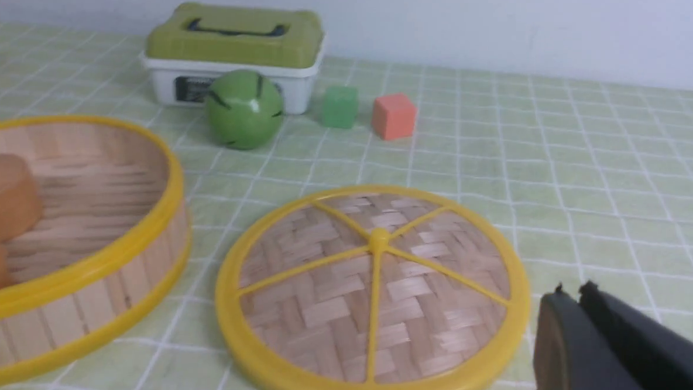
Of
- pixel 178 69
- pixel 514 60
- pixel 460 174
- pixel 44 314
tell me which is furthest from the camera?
pixel 514 60

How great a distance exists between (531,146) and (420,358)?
0.343 m

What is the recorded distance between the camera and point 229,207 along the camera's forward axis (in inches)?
19.00

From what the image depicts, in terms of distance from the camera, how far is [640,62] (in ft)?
2.386

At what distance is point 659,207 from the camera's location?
489mm

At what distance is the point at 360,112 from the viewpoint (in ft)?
2.127

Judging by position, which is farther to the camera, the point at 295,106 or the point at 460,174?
the point at 295,106

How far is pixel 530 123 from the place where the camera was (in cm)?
62.9

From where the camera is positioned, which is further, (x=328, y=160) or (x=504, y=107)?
(x=504, y=107)

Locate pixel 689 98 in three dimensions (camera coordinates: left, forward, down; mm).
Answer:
(-459, 699, -130)

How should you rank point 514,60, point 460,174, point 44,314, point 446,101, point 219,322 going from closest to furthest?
1. point 44,314
2. point 219,322
3. point 460,174
4. point 446,101
5. point 514,60

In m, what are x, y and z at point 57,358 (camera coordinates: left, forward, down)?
(0.178, 0.335, 0.101)

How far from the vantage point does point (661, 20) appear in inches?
27.38

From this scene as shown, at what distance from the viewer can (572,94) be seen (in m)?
0.698

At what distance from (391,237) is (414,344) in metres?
0.090

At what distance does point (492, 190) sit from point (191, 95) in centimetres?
36.0

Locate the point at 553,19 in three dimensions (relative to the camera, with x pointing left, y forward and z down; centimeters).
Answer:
(-28.3, 72.0, -23.9)

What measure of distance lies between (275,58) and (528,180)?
299 mm

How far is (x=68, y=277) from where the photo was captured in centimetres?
31.6

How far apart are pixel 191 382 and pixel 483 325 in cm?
18.8

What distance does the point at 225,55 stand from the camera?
1.952 feet

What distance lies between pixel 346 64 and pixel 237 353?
1.756 ft
